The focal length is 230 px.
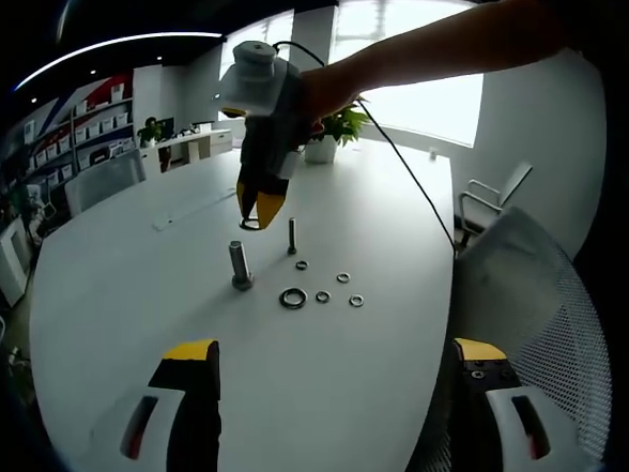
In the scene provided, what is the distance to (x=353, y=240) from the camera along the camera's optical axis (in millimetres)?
419

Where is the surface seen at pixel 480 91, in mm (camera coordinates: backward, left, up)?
(-1592, -1775, 1628)

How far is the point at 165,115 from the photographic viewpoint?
393.4 centimetres

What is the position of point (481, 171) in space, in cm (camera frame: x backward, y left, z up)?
(-195.3, -185.1, 74.9)

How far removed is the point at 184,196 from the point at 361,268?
57.2 centimetres

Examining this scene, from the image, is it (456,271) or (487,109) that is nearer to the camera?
(456,271)

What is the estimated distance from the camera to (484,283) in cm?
27.0

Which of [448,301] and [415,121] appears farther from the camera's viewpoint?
[415,121]

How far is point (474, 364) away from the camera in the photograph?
0.223 feet

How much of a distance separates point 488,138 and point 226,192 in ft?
8.436

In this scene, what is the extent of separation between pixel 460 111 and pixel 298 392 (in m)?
2.800

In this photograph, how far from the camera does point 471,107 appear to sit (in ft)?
5.748

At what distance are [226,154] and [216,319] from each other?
116.0 cm

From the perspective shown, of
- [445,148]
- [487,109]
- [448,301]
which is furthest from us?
[445,148]

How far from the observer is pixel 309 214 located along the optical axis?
0.507 metres

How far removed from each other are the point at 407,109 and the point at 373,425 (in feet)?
9.382

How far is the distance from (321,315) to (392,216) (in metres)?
0.336

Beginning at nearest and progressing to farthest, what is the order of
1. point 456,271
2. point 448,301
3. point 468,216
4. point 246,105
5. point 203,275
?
1. point 246,105
2. point 448,301
3. point 203,275
4. point 456,271
5. point 468,216

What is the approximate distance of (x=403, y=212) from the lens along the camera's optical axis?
54.1cm

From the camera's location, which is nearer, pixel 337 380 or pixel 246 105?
pixel 246 105

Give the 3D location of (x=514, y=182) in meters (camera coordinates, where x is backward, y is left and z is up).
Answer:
(-1.014, -1.283, 0.371)

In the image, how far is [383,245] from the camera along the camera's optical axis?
0.405 m

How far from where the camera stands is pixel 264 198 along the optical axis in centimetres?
23.3
